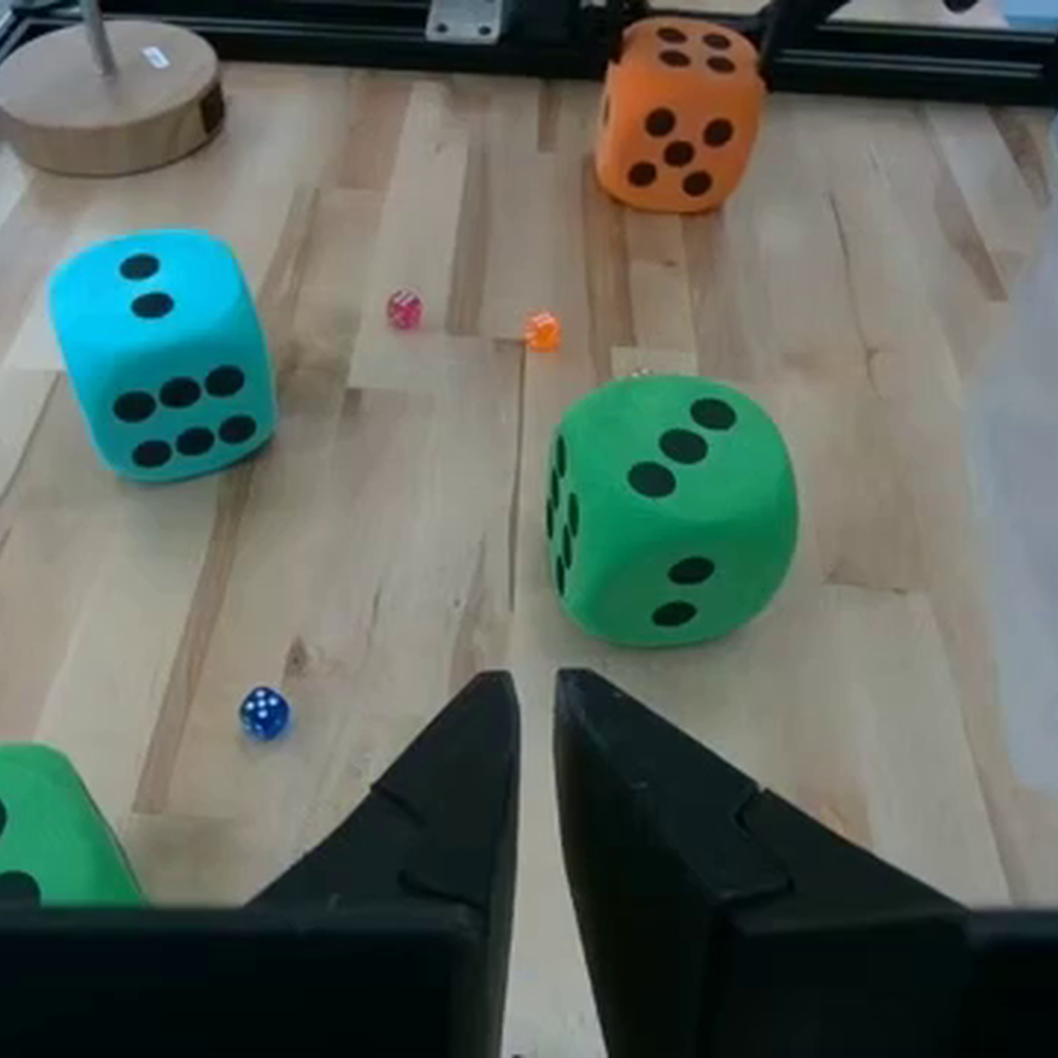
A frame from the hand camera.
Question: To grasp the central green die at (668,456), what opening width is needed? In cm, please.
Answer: 9.0 cm.

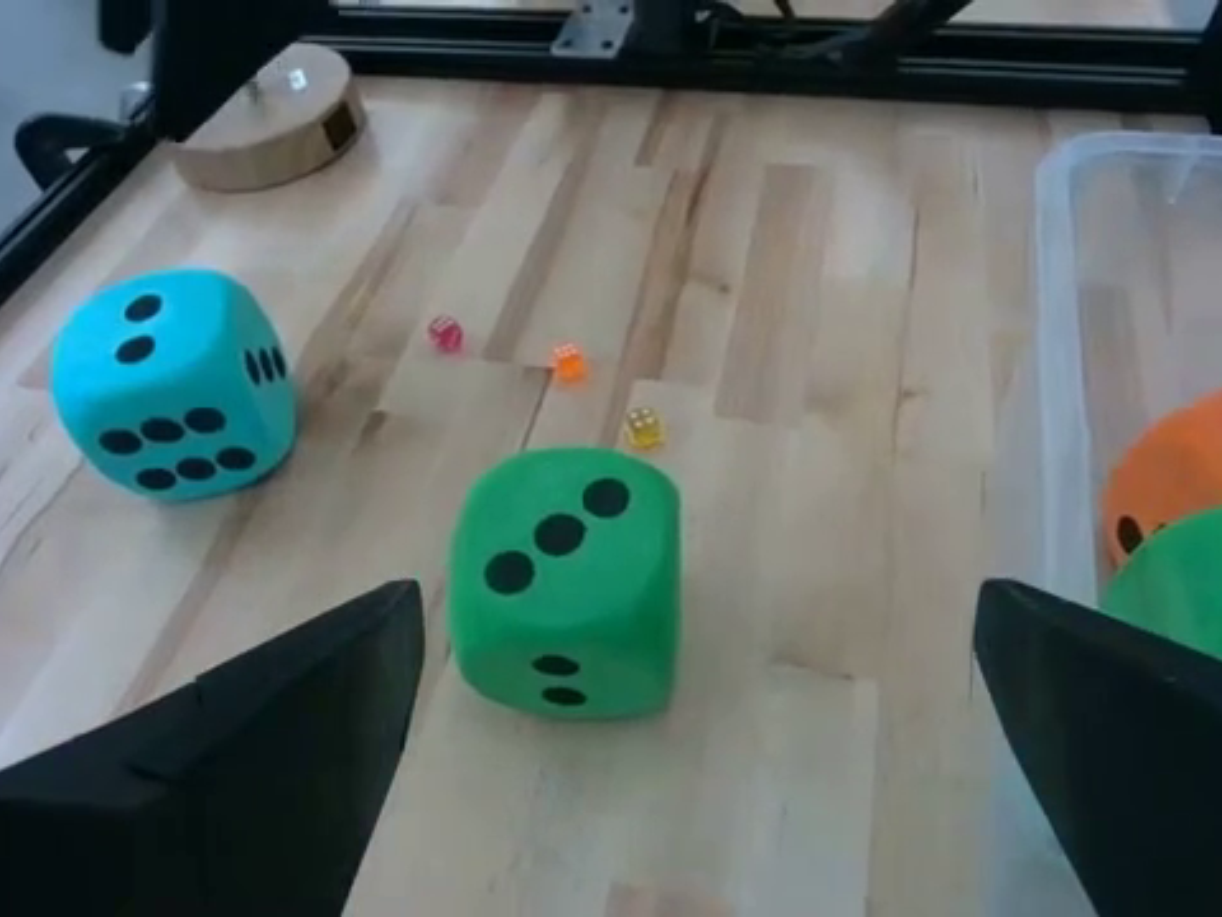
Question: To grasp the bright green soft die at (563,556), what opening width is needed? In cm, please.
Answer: 7.7 cm.

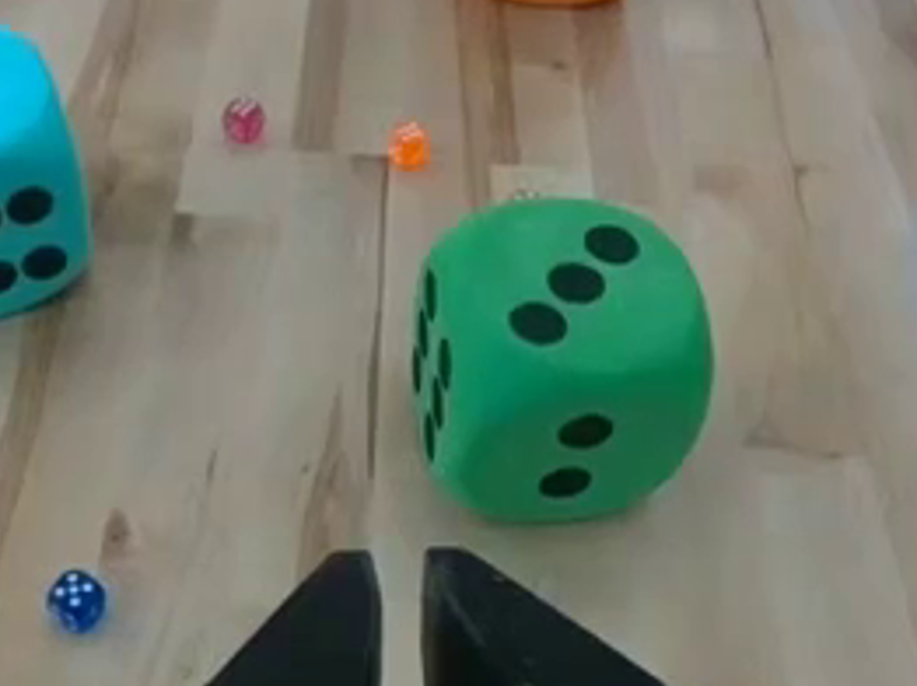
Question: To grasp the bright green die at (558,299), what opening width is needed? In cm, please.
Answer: 9.0 cm.

